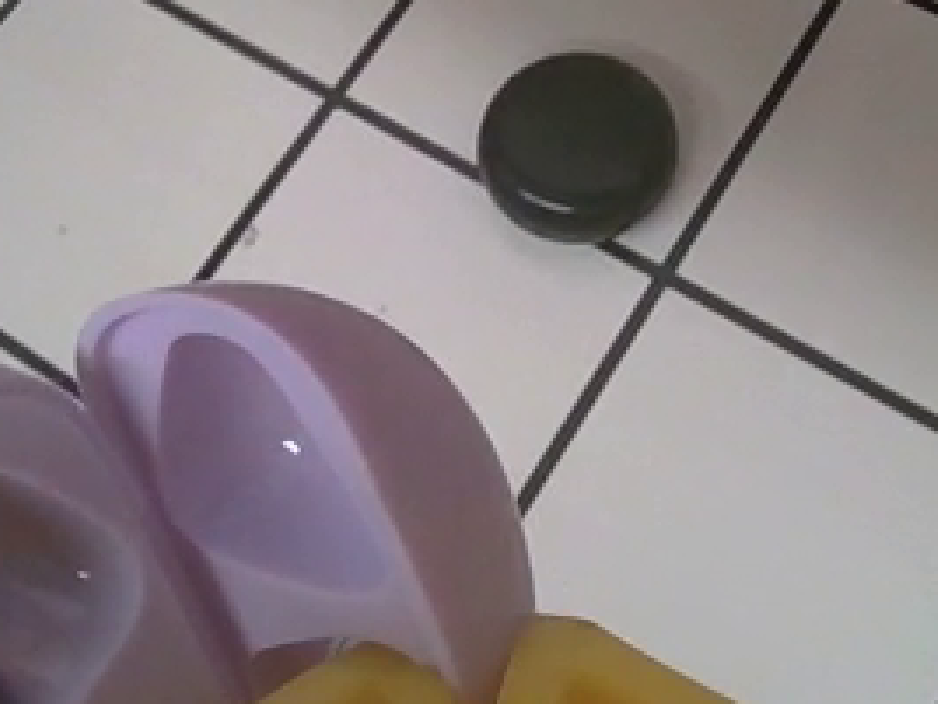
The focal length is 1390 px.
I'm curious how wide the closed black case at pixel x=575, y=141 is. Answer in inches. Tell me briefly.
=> The real-world width of the closed black case at pixel x=575, y=141 is close to 1.9 inches.
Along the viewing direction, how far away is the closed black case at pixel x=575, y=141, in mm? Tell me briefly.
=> In camera coordinates, the closed black case at pixel x=575, y=141 has a depth of 336 millimetres.
